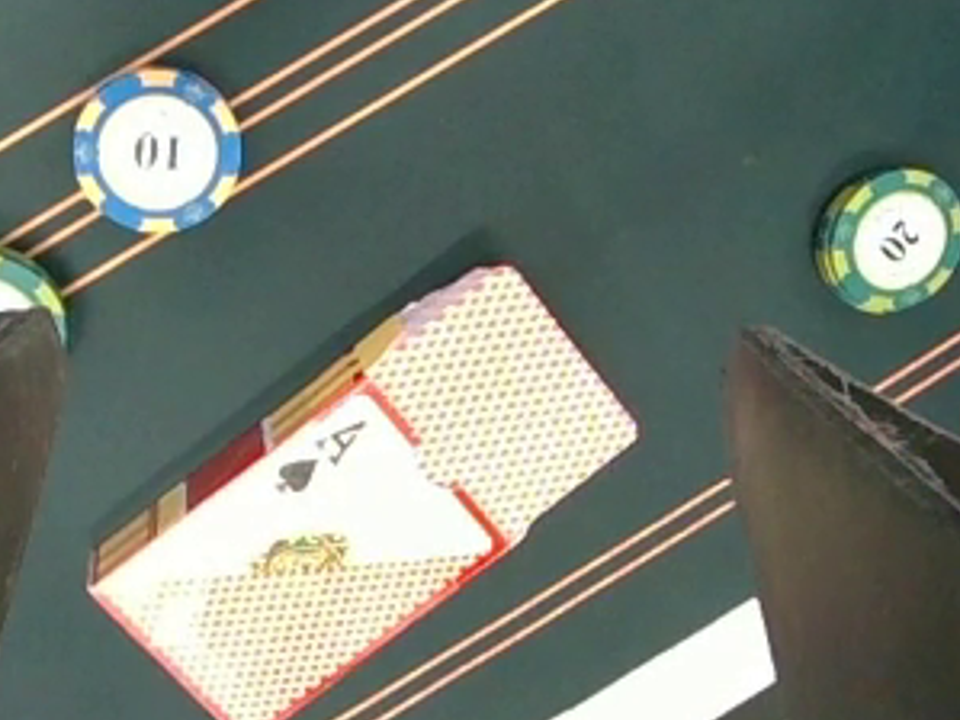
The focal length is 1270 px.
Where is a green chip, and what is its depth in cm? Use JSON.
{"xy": [894, 229], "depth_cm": 34.5}
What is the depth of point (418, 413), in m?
0.326
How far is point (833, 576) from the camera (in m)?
0.109
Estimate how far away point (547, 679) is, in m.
0.377
